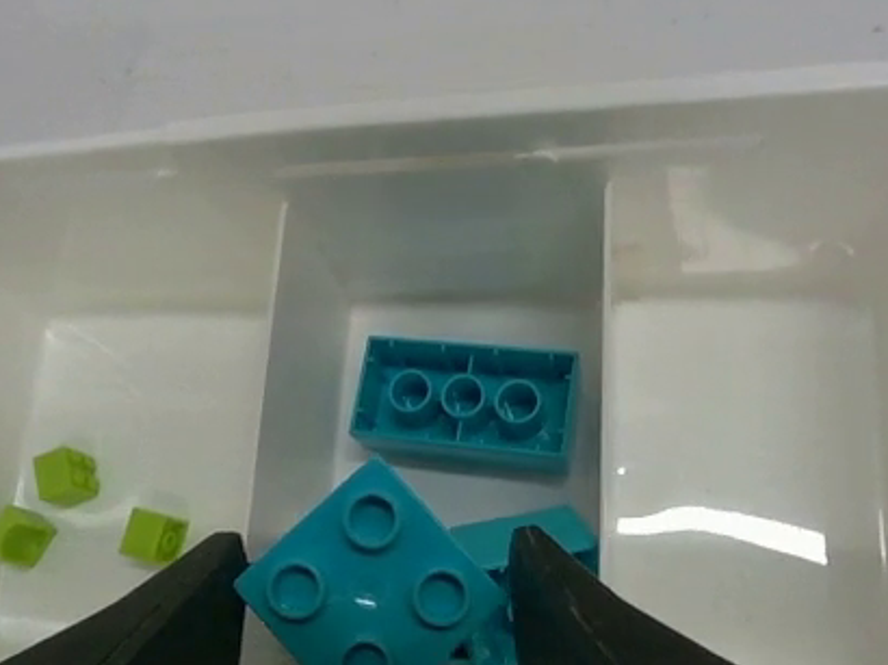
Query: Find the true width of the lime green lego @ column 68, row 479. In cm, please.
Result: roughly 1.9 centimetres
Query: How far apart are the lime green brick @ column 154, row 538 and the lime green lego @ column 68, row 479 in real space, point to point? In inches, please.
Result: roughly 1.6 inches
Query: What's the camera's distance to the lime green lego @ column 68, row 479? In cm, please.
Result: roughly 28.6 centimetres
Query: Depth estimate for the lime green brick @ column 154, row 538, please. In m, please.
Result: roughly 0.271 metres
